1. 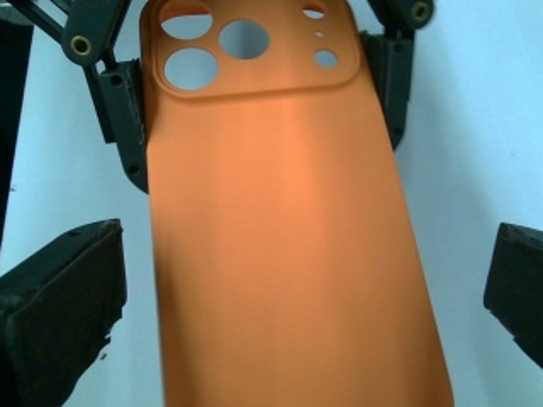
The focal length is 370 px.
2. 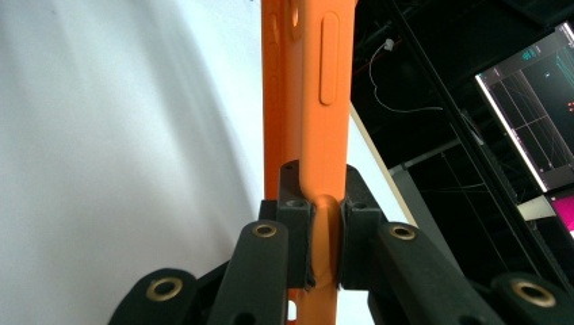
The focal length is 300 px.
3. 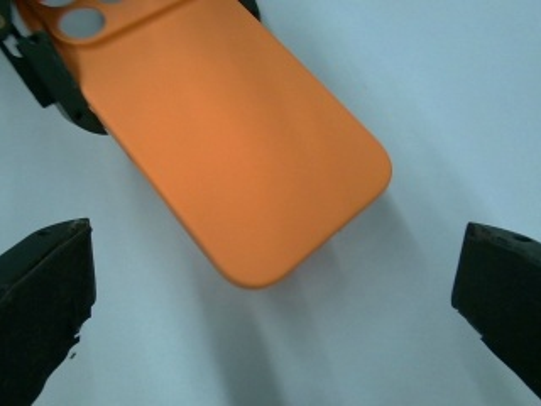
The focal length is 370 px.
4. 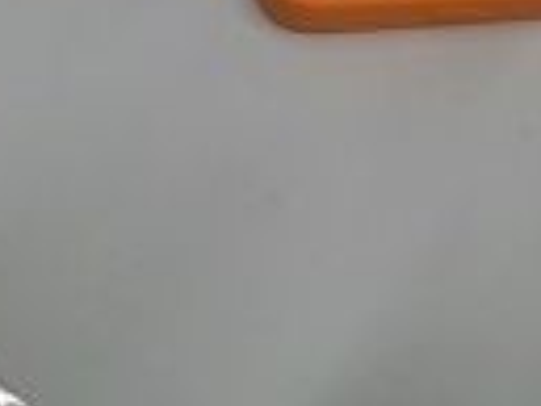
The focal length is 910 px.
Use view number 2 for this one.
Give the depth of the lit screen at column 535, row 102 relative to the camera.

1.148m.

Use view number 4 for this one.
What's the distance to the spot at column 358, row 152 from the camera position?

0.234m.

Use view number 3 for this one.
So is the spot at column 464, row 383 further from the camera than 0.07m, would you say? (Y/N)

Y.

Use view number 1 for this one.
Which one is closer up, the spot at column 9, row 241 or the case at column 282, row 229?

The case at column 282, row 229.

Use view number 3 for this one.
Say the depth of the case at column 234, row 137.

0.129m.

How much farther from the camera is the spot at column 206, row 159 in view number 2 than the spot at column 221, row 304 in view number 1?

0.070m.

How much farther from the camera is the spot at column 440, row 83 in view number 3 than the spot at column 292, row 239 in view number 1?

0.106m.

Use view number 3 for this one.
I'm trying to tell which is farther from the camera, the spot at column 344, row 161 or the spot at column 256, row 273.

The spot at column 344, row 161.

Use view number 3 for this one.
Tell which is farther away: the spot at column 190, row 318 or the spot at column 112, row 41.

The spot at column 190, row 318.

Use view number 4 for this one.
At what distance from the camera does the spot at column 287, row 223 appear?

0.218m.

